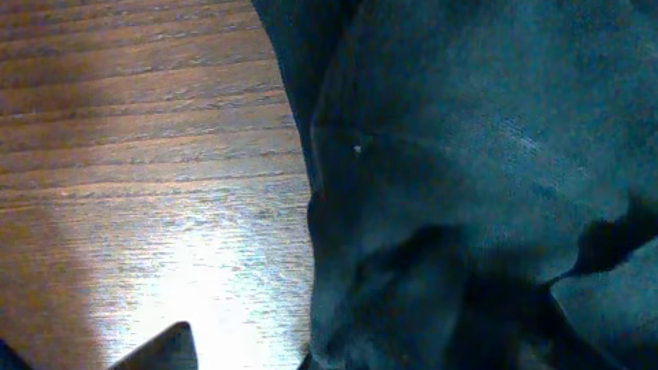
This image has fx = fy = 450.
**I'm trying to tell which is farther from the camera, the point at x=40, y=66 or the point at x=29, y=262.**
the point at x=29, y=262

**I'm trying to tell which is farther from the camera, the point at x=380, y=85 or the point at x=588, y=269.**
the point at x=588, y=269

**Next, the distance between the point at x=380, y=85 and the point at x=588, y=269. Report lengths in millimetres.**
roughly 73mm

**What's the z-distance of the point at x=555, y=207 from the camera? Report lengths in millimetres.**
roughly 105mm

